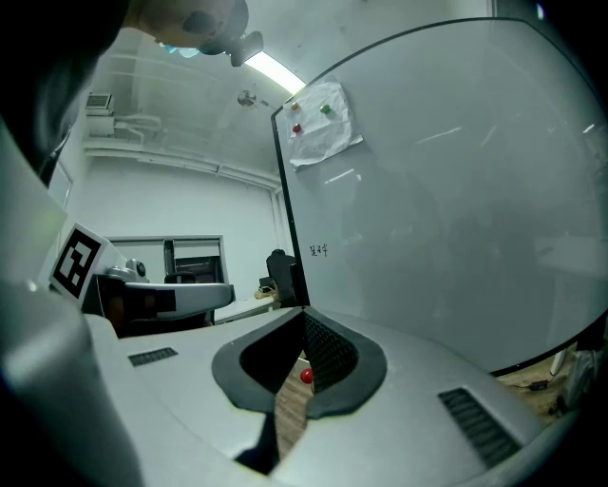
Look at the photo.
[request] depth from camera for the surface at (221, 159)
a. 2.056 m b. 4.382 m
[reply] a.
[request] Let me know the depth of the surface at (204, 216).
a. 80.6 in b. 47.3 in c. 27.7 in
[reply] a.
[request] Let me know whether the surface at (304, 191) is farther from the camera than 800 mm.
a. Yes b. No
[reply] b.
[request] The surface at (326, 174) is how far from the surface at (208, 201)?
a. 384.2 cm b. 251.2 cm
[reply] b.
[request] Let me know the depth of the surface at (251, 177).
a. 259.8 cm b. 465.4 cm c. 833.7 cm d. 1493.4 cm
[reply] a.
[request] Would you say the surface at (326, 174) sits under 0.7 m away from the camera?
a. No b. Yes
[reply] b.
